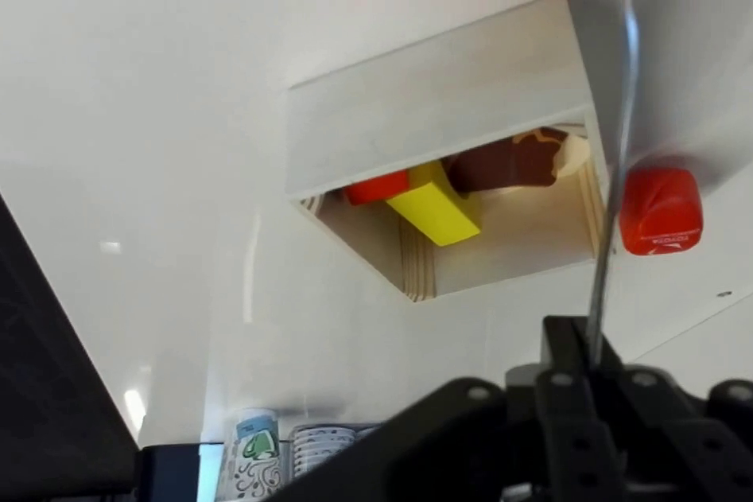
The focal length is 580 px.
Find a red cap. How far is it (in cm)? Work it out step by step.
Location: (663, 213)
Endpoints: (661, 168), (661, 254)
Apparent span = 254 - 168 = 86 px
True span ~ 5.1 cm
Depth = focal length * true span / apparent span = 580 * 5.1 / 86 = 34.4 cm
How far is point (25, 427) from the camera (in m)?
3.43
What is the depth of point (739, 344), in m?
0.58
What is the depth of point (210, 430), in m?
0.86
